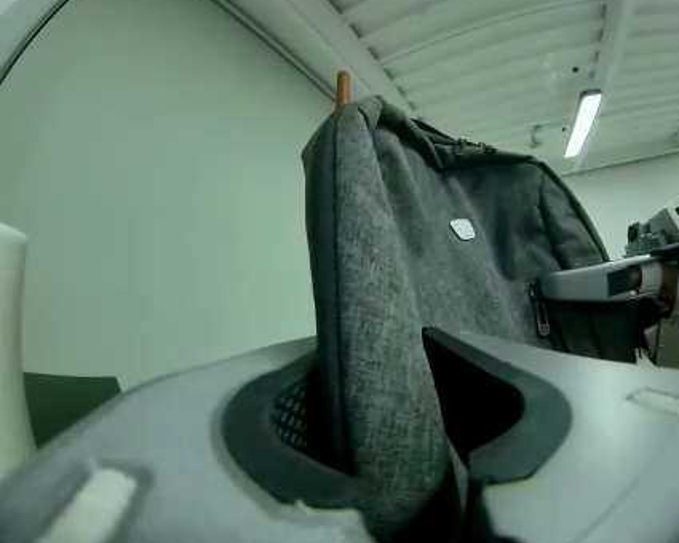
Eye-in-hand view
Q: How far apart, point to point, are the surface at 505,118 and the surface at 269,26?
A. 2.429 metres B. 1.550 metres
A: A. 2.429 metres
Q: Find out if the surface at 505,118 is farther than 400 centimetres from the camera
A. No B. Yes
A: A. No
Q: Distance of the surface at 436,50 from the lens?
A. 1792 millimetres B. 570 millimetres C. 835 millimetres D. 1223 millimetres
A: D. 1223 millimetres
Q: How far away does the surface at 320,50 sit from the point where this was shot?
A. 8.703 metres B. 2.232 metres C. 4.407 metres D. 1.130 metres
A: D. 1.130 metres
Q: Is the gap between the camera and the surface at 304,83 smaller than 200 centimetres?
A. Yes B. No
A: A. Yes
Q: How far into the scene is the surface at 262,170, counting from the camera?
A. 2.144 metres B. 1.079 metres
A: B. 1.079 metres
